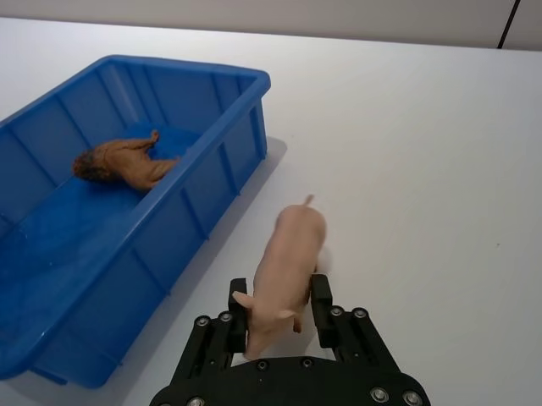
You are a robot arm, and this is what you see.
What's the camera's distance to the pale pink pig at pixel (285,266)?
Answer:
16.9 cm
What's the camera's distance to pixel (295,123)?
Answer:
32.7 cm
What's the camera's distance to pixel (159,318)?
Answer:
20.6 cm
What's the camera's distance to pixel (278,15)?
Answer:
46.2 cm
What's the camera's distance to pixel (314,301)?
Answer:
15.7 cm
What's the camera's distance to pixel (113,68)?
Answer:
31.3 cm
